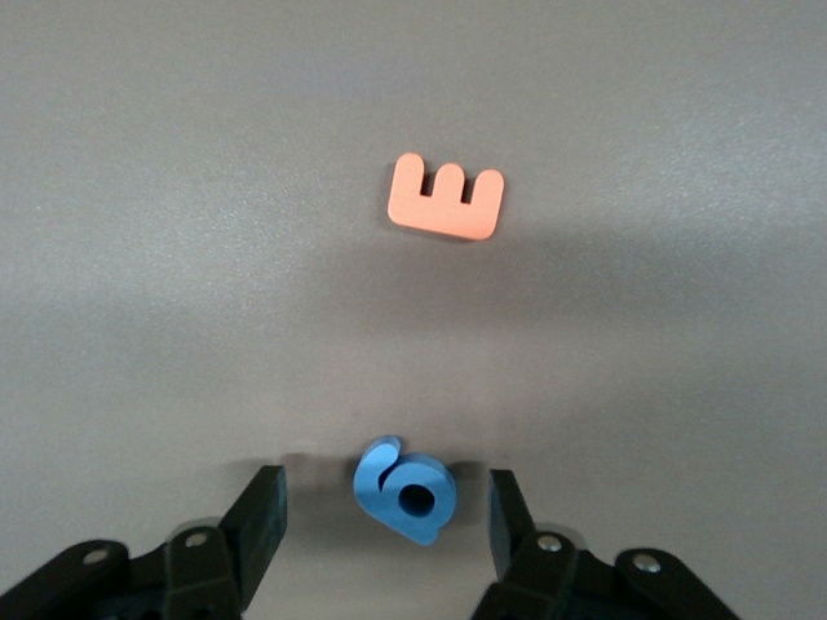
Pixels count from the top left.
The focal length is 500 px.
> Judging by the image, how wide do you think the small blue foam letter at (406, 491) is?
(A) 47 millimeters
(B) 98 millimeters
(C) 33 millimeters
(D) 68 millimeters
C
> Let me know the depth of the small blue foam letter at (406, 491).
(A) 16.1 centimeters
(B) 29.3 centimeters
A
